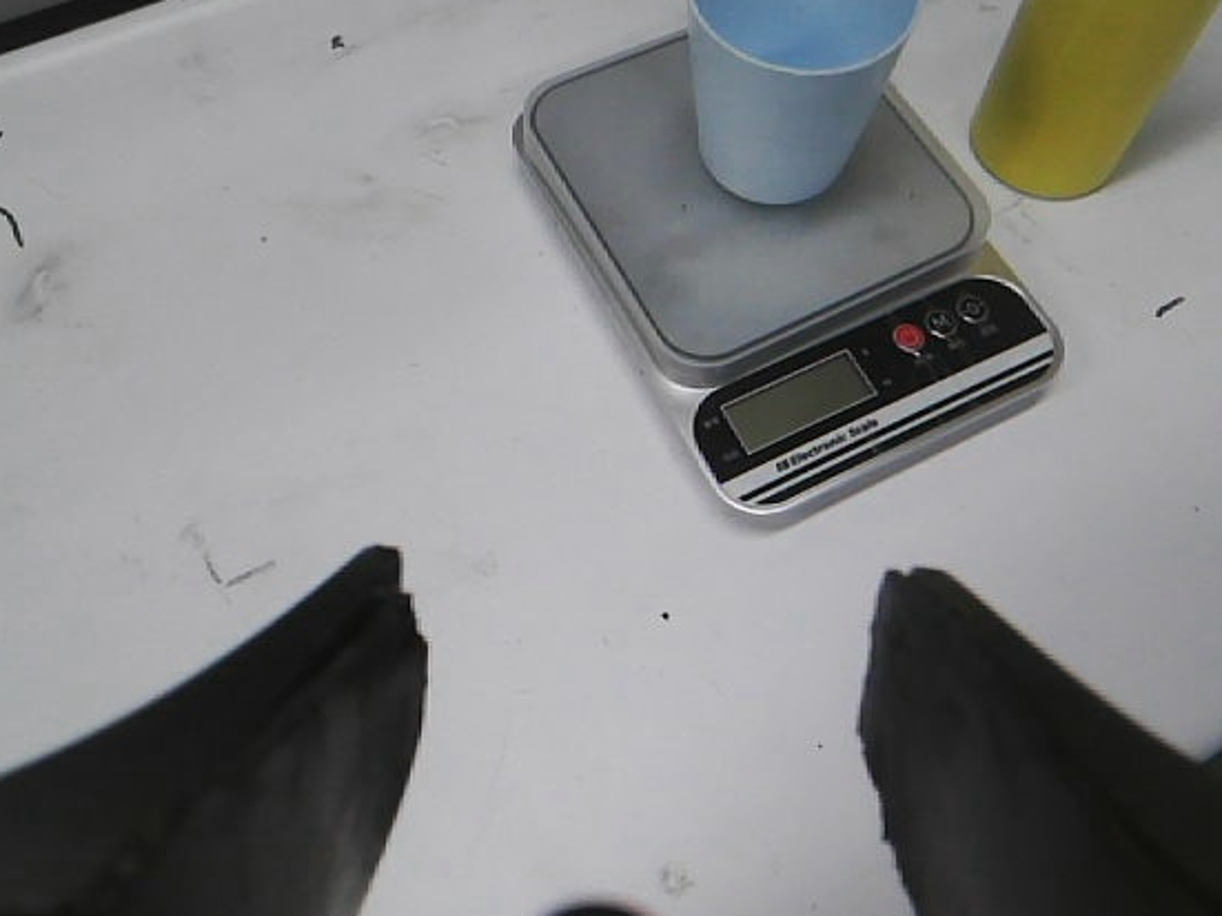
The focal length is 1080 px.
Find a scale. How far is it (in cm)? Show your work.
Pixel: (843, 333)
Opposite edges: (625, 334), (946, 153)
Size in pixels = √((946 − 625)² + (334 − 153)²) = 369 px
Physical size ≈ 14.7 cm
Distance from the camera = focal length × physical size / size in pixels = 1080 × 14.7 / 369 = 43.0 cm
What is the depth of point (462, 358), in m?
0.419
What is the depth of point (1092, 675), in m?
0.370
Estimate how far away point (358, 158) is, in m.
0.462
